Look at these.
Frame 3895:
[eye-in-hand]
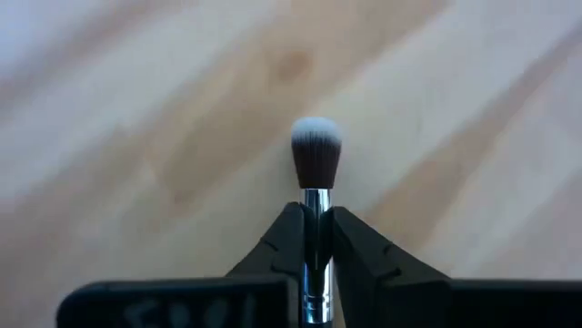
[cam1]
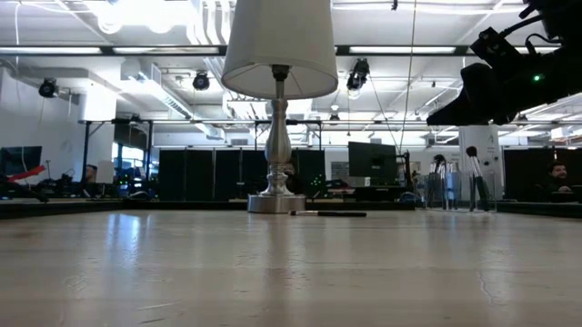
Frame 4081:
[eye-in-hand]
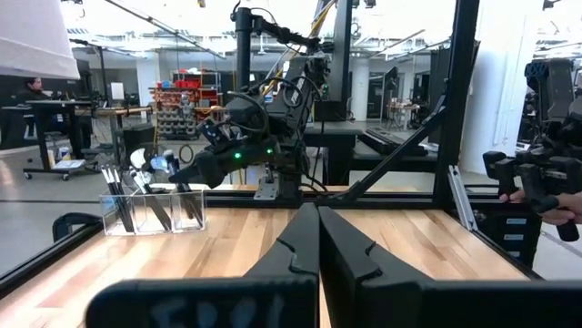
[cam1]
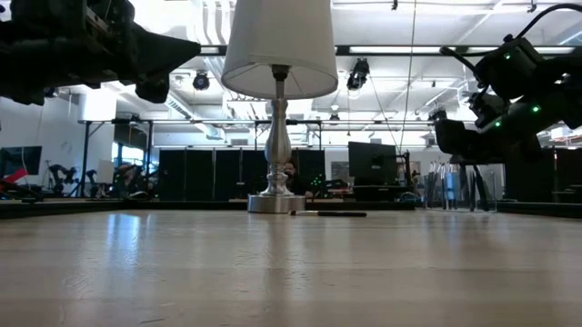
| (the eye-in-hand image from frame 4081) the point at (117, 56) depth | 4442 mm |
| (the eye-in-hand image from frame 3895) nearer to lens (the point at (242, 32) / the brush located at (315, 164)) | the brush located at (315, 164) |
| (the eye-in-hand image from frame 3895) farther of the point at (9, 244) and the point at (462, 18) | the point at (462, 18) |
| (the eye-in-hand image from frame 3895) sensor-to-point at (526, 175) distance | 128 mm |
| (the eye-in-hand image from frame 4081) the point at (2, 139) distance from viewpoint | 3748 mm |
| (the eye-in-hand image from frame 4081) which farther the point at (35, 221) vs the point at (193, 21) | the point at (193, 21) |
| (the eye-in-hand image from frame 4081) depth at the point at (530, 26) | 3249 mm |
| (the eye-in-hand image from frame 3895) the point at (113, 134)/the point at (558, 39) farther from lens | the point at (558, 39) |
